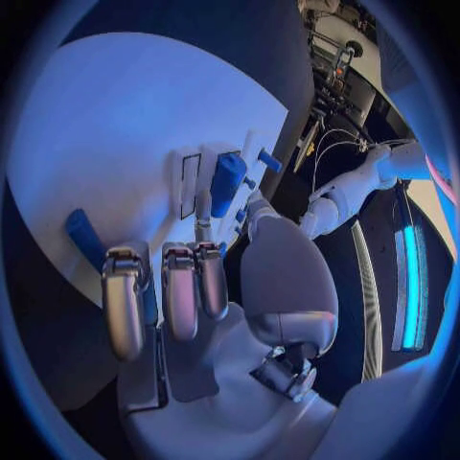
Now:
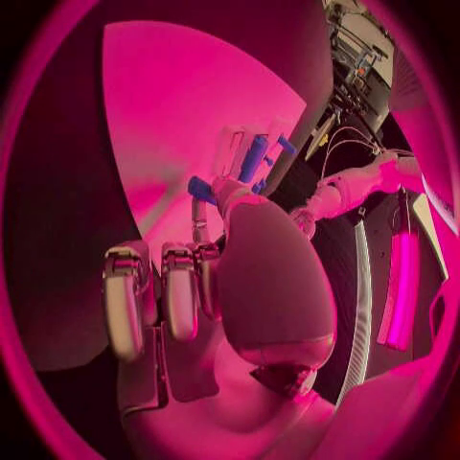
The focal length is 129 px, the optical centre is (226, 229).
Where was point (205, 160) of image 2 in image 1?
[154, 200]
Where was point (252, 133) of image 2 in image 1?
[214, 154]
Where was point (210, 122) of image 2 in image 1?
[146, 149]
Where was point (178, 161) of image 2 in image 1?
[113, 210]
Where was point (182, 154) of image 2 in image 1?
[116, 201]
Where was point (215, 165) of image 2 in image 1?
[172, 203]
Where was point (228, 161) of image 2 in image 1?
[186, 195]
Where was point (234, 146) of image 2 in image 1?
[189, 174]
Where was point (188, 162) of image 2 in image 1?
[128, 208]
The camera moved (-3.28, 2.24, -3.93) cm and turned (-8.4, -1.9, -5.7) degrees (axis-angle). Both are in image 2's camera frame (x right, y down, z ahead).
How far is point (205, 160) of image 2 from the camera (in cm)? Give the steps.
Match in image 1: (154, 200)
Lens distortion: too large to triangulate
Depth by eye ≈ 13.9 cm
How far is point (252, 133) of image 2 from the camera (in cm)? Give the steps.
Match in image 1: (214, 154)
Lens distortion: too large to triangulate
Depth by eye ≈ 13.7 cm
